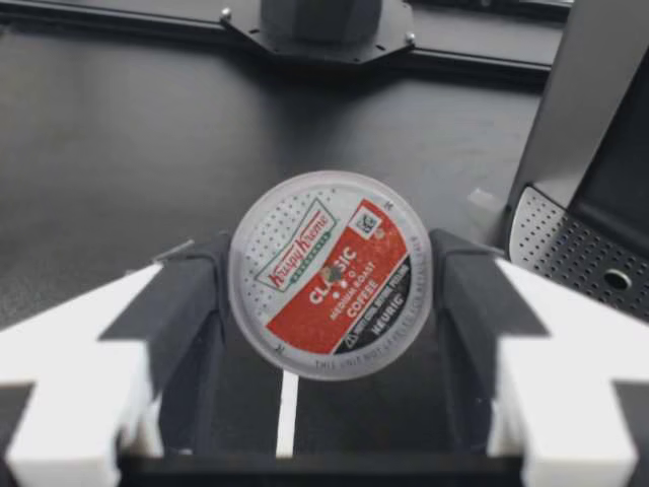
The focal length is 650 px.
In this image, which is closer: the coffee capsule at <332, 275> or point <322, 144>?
coffee capsule at <332, 275>

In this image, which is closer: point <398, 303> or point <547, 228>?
point <398, 303>

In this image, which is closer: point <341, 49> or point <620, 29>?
point <620, 29>

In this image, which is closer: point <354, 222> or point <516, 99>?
point <354, 222>

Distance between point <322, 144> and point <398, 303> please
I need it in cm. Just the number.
45.6

